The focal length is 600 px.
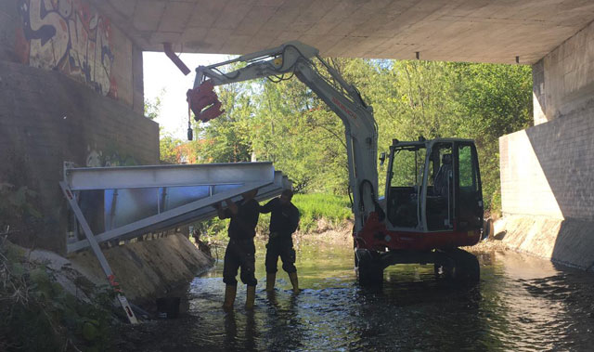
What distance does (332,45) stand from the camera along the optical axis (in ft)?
57.0

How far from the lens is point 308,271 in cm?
1589

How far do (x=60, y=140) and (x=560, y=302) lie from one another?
8.93 meters

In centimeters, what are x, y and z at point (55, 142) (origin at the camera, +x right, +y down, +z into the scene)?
(-397, -55, 985)

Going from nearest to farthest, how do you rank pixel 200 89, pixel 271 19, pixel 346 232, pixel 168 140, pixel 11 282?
pixel 11 282 < pixel 200 89 < pixel 271 19 < pixel 346 232 < pixel 168 140

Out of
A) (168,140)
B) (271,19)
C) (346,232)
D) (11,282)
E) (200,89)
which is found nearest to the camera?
(11,282)

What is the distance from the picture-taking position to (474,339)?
777cm

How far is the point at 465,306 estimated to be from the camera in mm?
10148

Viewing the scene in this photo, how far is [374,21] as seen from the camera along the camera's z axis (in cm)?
1527

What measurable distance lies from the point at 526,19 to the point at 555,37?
2.49 m

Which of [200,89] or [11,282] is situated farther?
[200,89]

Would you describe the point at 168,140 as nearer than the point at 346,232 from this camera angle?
No

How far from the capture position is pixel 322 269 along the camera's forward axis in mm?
16156

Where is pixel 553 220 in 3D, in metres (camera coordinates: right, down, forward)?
(7.65, 1.33, 17.89)

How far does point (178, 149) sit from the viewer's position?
57125mm

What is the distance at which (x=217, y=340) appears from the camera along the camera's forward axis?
802cm

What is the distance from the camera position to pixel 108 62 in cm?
1422

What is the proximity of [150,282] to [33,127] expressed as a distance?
4152 millimetres

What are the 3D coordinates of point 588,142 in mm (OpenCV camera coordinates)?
(7630, -873, 15695)

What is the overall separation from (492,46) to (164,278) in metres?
11.9

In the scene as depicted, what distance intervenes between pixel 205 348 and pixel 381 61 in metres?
34.7

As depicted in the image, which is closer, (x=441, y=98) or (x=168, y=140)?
(x=441, y=98)

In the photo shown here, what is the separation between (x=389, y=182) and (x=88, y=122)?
6368mm
